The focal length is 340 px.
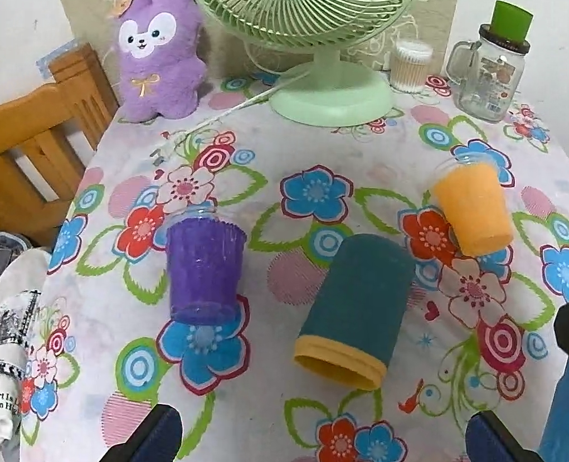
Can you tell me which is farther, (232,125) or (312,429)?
(232,125)

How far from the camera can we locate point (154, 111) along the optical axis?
1.561 feet

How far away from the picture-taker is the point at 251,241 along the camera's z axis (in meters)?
0.331

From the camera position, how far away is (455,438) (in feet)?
0.667

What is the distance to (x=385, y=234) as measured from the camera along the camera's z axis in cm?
31.8

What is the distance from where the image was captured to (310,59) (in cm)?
52.1

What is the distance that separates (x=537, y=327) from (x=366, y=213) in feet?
0.667

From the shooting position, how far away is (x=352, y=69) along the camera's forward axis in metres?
0.484

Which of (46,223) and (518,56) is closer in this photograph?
(518,56)

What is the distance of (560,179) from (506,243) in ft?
0.704

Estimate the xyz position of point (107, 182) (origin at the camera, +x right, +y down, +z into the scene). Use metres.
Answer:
(-0.239, -0.077, 0.419)

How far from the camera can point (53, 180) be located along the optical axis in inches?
25.04

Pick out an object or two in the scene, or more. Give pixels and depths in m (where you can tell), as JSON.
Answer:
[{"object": "small cotton-swab tub", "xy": [411, 66], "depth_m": 0.447}, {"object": "orange cup", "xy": [472, 211], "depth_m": 0.272}, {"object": "wooden chair", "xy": [11, 155]}, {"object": "green fan", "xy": [312, 22], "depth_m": 0.286}, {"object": "green lid", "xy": [512, 20]}, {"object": "purple cup", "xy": [204, 271], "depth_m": 0.251}]

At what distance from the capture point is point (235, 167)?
39.9 cm

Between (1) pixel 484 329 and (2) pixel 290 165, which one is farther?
(2) pixel 290 165

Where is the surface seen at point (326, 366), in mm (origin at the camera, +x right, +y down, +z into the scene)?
(32, 105, 248)

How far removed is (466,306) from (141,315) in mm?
300

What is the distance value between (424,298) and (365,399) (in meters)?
0.103
